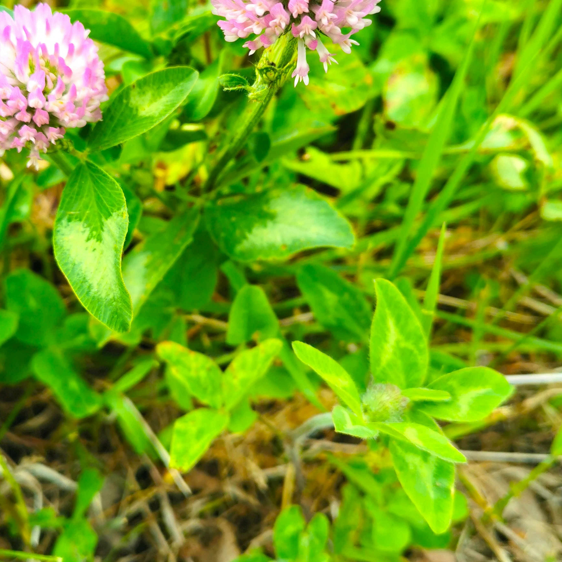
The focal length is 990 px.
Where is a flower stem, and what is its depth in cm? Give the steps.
Pixel: (261, 98)
Opposite edges: (207, 192), (290, 35)
Size in the image = sqrt((290 - 207)^2 + (192 - 35)^2) = 178 px
Actual size ≈ 2.6 cm
Depth = focal length * actual size / size in the image = 990 * 2.6 / 178 = 14.5 cm
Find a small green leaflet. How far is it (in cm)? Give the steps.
Pixel: (93, 244)
Opposite edges: (82, 164), (108, 326)
Size in the image = sqrt((108 - 82)^2 + (326 - 164)^2) = 164 px
Actual size ≈ 2.5 cm
Depth = focal length * actual size / size in the image = 990 * 2.5 / 164 = 15.1 cm
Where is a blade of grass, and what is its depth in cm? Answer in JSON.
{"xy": [510, 92], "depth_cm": 19.6}
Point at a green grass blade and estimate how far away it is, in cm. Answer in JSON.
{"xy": [439, 132], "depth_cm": 18.4}
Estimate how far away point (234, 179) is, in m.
0.187
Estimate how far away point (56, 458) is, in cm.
20.4
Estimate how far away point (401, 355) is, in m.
0.157
